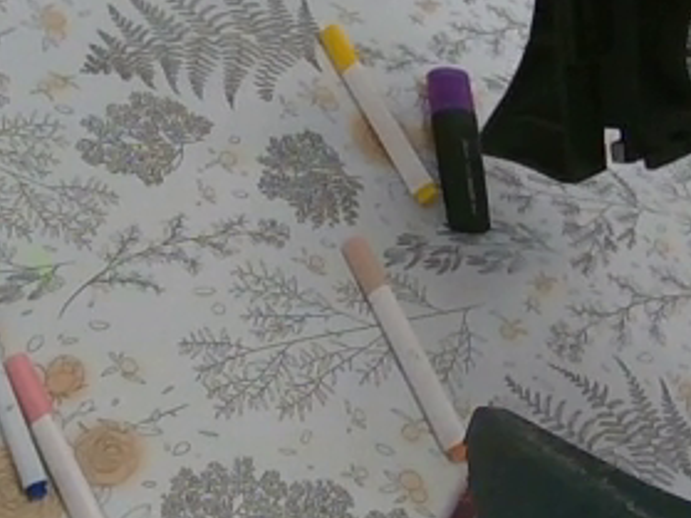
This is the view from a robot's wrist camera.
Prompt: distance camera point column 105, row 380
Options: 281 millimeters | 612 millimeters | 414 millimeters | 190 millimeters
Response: 414 millimeters

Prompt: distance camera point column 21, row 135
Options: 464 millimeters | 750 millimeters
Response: 464 millimeters

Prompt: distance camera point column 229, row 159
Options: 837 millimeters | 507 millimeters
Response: 507 millimeters

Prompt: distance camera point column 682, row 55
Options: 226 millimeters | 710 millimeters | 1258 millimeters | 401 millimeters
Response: 401 millimeters

